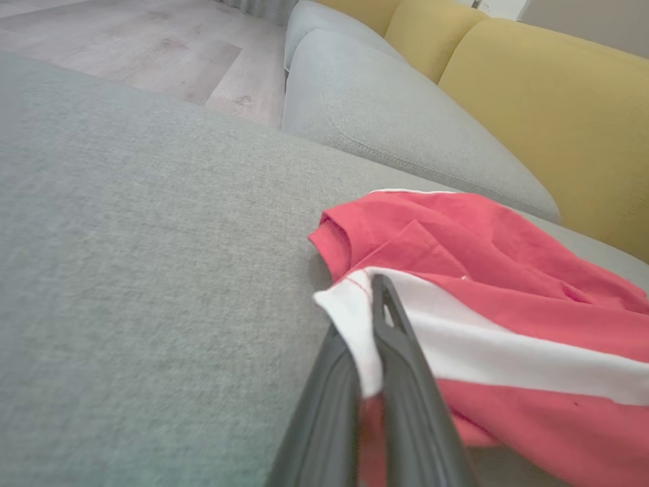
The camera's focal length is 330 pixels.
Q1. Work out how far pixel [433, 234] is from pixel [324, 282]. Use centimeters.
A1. About 7cm.

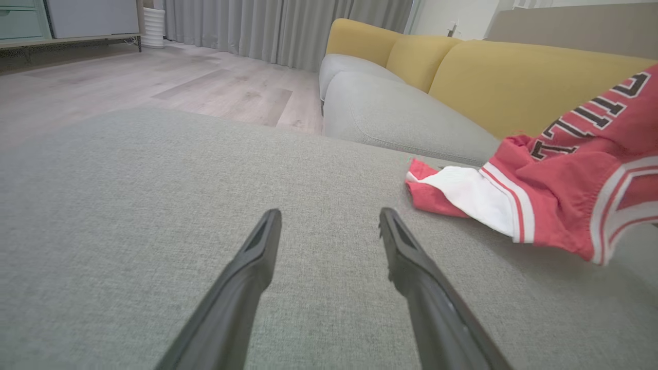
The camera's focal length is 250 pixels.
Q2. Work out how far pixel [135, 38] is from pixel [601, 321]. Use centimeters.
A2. About 328cm.

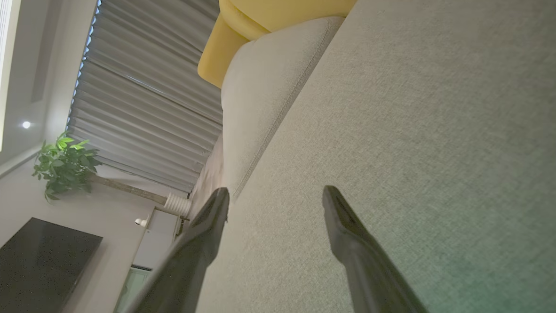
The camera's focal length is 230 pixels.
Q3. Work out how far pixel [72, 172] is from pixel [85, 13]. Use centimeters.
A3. About 200cm.

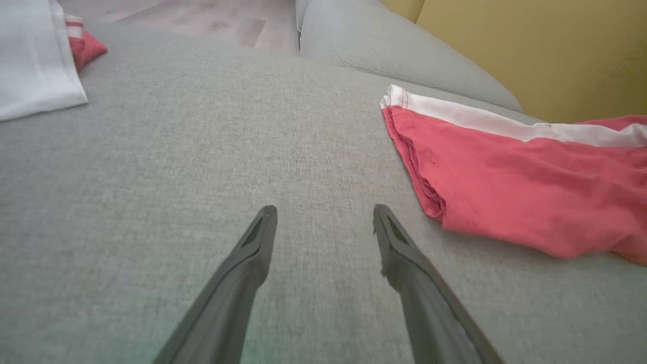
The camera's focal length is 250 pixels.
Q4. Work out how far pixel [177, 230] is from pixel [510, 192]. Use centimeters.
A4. About 21cm.

